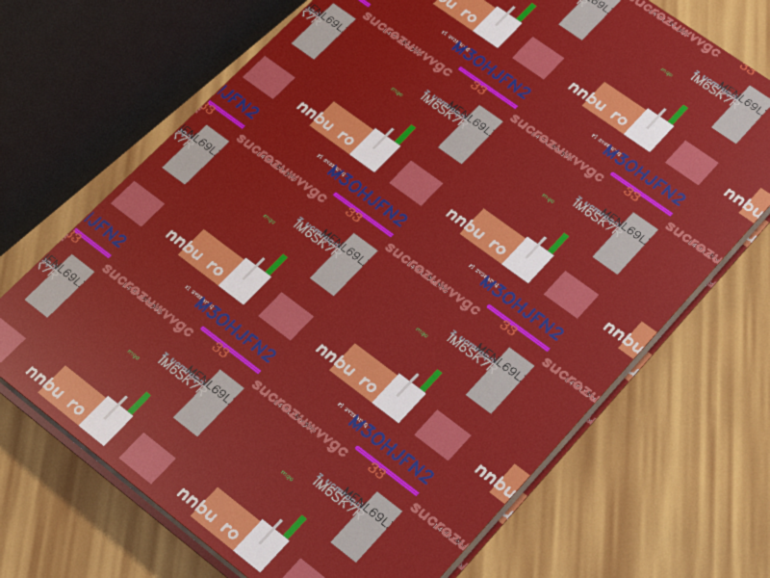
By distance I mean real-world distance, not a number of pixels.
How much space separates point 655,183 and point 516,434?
0.277 ft

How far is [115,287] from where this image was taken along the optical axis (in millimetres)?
604

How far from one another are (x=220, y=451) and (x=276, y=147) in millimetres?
91

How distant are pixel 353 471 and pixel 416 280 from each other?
0.057m

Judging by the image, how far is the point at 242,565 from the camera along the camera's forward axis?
567 millimetres

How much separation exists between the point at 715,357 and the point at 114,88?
0.575 feet

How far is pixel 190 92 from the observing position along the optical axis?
64.7cm

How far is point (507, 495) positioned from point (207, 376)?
8.3 centimetres

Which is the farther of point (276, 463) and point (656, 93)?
point (656, 93)

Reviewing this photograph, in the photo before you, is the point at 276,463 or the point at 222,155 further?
the point at 222,155

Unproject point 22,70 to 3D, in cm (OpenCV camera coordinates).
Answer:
(-9.0, -5.4, 57.3)

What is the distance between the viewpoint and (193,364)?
23.36 inches

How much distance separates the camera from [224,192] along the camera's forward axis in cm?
61.8

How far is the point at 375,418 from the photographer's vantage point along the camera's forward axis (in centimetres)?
58.6

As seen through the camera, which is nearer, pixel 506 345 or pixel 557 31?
pixel 506 345

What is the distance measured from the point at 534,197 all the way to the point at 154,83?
0.108m

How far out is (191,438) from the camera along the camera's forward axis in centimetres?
58.3

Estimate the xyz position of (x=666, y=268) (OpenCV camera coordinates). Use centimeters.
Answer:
(7.4, -0.5, 60.6)

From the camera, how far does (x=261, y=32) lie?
2.153 feet

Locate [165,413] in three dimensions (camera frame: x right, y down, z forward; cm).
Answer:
(-5.6, 3.2, 58.7)

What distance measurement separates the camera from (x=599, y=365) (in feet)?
1.945
